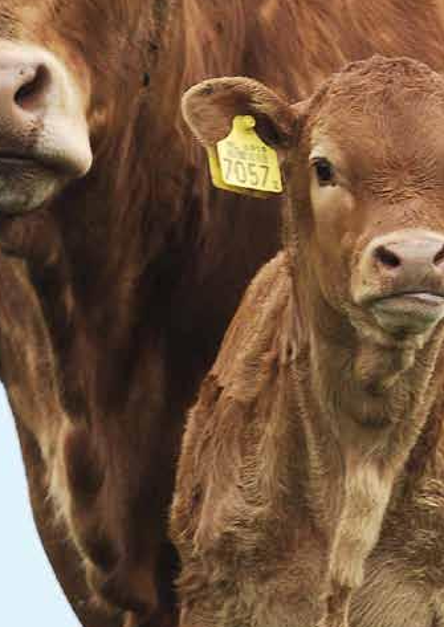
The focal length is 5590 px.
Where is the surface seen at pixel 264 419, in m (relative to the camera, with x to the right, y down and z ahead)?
(0.09, 0.22, 11.73)

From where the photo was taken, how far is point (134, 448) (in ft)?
48.4

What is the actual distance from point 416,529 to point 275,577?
319 mm

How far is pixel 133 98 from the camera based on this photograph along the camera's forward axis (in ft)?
46.2

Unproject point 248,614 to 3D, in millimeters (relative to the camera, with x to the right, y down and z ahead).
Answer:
(53, 605, 11250)

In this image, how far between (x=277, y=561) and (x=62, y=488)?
3.67 meters

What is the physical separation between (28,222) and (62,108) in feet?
4.88

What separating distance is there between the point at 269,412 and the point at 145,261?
118 inches

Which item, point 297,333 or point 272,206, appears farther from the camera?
point 272,206

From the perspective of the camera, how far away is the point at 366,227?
36.4ft

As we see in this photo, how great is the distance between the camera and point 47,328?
1474 centimetres

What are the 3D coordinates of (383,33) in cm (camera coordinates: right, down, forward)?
(45, -77, 1547)

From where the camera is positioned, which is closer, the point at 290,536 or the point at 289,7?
the point at 290,536

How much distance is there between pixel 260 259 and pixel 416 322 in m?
4.08

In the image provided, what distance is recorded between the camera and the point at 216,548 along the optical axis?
11345 millimetres

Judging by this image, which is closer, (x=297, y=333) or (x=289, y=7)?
(x=297, y=333)

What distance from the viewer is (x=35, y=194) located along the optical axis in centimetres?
1270

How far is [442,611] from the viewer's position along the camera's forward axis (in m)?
11.3

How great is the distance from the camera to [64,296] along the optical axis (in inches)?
573

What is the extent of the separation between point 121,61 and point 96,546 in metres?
1.58

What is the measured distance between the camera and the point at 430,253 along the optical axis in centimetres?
1067
